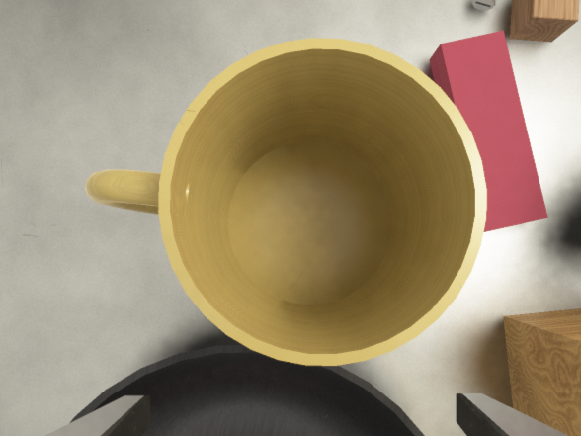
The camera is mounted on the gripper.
1. Lining up with the mug at (316, 201) — what's the left/right and up/down move for the gripper (millimetres)?
7 millimeters to the right, then 73 millimeters up
2. what's the side-to-side gap from the fingers to the block at (493, 125)
I need it in millimetres.
89 millimeters to the right
3. Find the gripper displacement, left-right and up-down in the camera view, that aligns it with the cube at (542, 18). I need it in millimetres.
111 millimeters to the right, then 157 millimeters up
4. If the end effector travels 37 millimeters straight along where it's pointed, does it stop short of the spot at pixel (13, 263)? Yes or no?
yes
5. Tell me whether the hand should shift up or down, as the wrist camera sees it, to point at the block at (493, 125).
up
